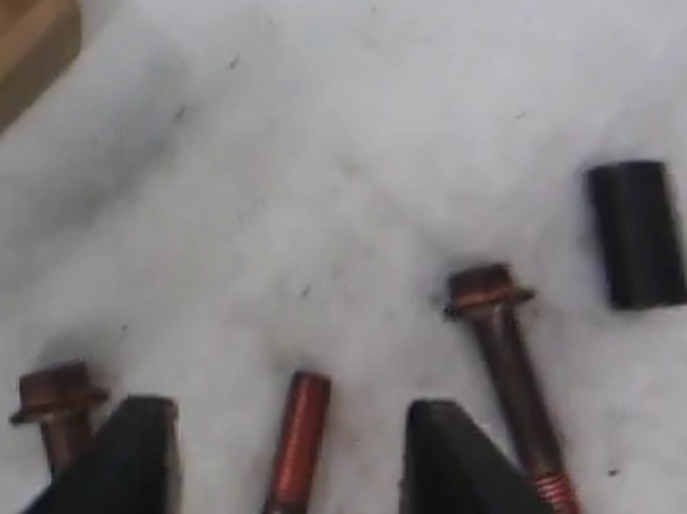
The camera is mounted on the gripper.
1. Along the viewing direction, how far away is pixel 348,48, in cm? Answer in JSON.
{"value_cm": 23.1}
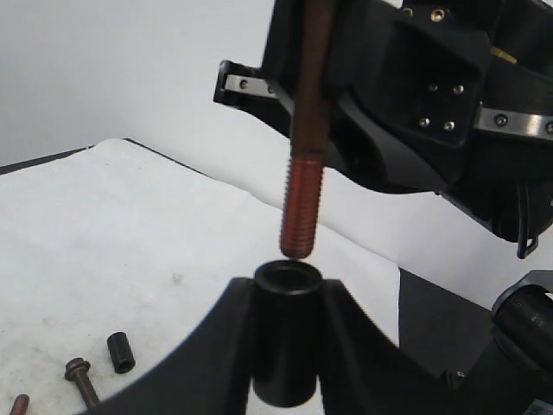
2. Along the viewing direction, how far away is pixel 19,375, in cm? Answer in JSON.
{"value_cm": 34.1}
